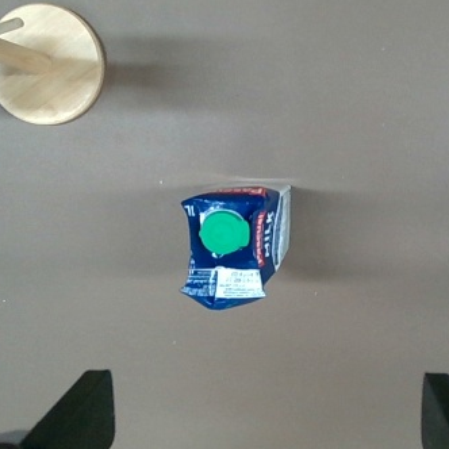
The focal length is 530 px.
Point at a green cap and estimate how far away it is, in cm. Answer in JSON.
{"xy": [225, 233], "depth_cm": 33.3}
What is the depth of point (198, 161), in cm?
56.3
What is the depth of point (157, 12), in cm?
54.4
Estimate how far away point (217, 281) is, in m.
0.356
